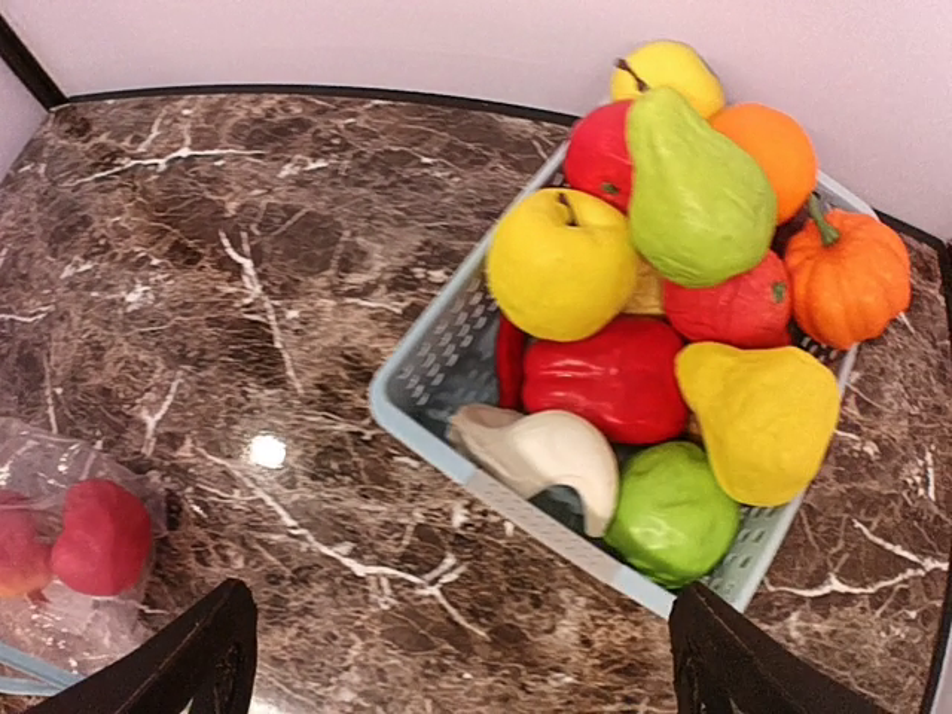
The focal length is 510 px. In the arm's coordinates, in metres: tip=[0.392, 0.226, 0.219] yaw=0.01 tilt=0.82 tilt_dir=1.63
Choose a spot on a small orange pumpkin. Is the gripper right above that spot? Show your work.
Small orange pumpkin: pixel (845, 275)
Where the gripper would land: (484, 571)
Offset right in the image ≈ 0.186 m
Offset up in the image ≈ 0.127 m
Image right, in the arm's axes = (cos(yaw), sin(yaw)) = (cos(0.01), sin(0.01)) = (1.000, 0.010)
Image up, in the arm's axes = (-sin(yaw), cos(yaw)) = (-0.010, 1.000)
Move = offset right · image right + offset up · image up = 0.186 · (1.000, 0.010) + 0.127 · (-0.010, 1.000) = (0.185, 0.129) m
New position = tip + move = (0.392, 0.226) + (0.185, 0.129) = (0.577, 0.355) m
Distance to move = √(0.185² + 0.129²) = 0.226 m
Lined up (within 0.02 m)? 0.226 ≥ 0.02, so no
